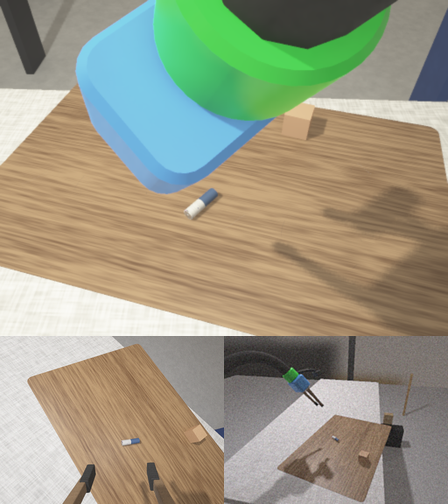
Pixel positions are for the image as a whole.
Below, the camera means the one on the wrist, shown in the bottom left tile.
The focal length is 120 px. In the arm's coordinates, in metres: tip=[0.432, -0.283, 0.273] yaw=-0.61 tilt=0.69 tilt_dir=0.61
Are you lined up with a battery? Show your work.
Battery: at (130, 441)
Spot straight below the gripper: (105, 464)
Gap right in the picture ≈ 0.063 m
Gap up in the picture ≈ 0.054 m
Picture right, in the arm's axes = (cos(yaw), sin(yaw)) = (cos(-0.61), sin(-0.61)) = (0.820, -0.573)
Picture up, in the arm's axes = (-sin(yaw), cos(yaw)) = (0.573, 0.820)
Move = gap right × picture right + gap up × picture up = 0.063 × (0.820, -0.573) + 0.054 × (0.573, 0.820) = (0.083, 0.008) m
Goal = tip + move = (0.432, -0.283) + (0.083, 0.008) = (0.515, -0.275) m
Length of the move = √(0.083² + 0.008²) = 0.083 m
Lined up (within 0.02 m)? 0.083 ≥ 0.02, so no
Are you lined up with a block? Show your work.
Block: at (195, 433)
Spot straight below the gripper: (105, 464)
Gap right in the picture ≈ 0.260 m
Gap up in the picture ≈ 0.077 m
Picture right, in the arm's axes = (cos(yaw), sin(yaw)) = (cos(-0.61), sin(-0.61)) = (0.820, -0.573)
Picture up, in the arm's axes = (-sin(yaw), cos(yaw)) = (0.573, 0.820)
Move = gap right × picture right + gap up × picture up = 0.260 × (0.820, -0.573) + 0.077 × (0.573, 0.820) = (0.257, -0.086) m
Goal = tip + move = (0.432, -0.283) + (0.257, -0.086) = (0.689, -0.369) m
Length of the move = √(0.257² + (-0.086)²) = 0.271 m
Lined up (within 0.02 m)? 0.271 ≥ 0.02, so no
